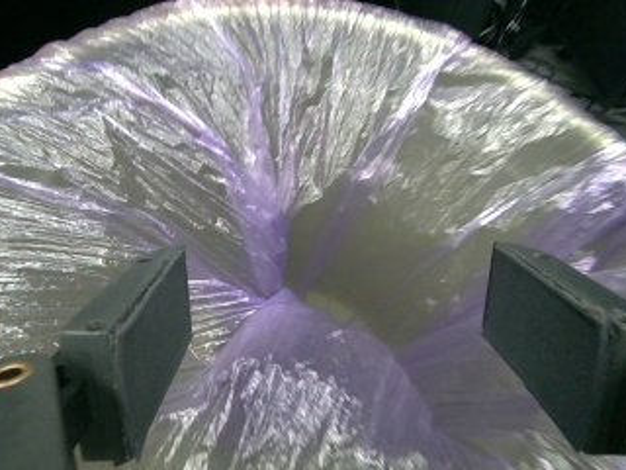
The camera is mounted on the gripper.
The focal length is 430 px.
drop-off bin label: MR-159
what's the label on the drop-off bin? MR-159
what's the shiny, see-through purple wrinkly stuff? a thin plastic bag or liner
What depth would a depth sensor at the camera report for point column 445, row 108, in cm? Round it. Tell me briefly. Close to 16 cm.
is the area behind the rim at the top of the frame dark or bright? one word Dark
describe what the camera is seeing Two dark gripper jaws are held open over a round-rimmed container lined with crinkled, translucent purple plastic.
